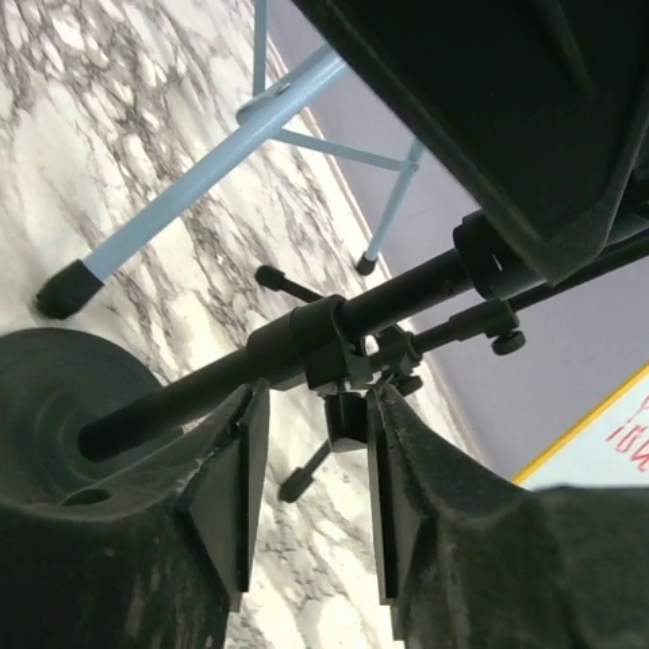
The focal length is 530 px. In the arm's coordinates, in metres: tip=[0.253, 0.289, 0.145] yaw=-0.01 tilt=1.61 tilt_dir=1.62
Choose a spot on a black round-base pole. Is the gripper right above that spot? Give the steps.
Black round-base pole: at (0, 422)
Spot straight below the gripper: (318, 397)
Offset right in the picture ~ -0.037 m
Offset up in the picture ~ 0.022 m (measured parallel to the ground, though from here the point appears below the landing spot)
Picture right, in the arm's axes = (cos(yaw), sin(yaw)) = (cos(-0.01), sin(-0.01)) = (1.000, -0.010)
Picture up, in the arm's axes = (-sin(yaw), cos(yaw)) = (0.010, 1.000)
Move = offset right * picture right + offset up * picture up = -0.037 * (1.000, -0.010) + 0.022 * (0.010, 1.000) = (-0.037, 0.022) m
Goal = tip + move = (0.253, 0.289) + (-0.037, 0.022) = (0.216, 0.311) m
Distance to move = sqrt((-0.037)**2 + 0.022**2) = 0.043 m
Lined up (within 0.02 m)? 0.043 >= 0.02, so no
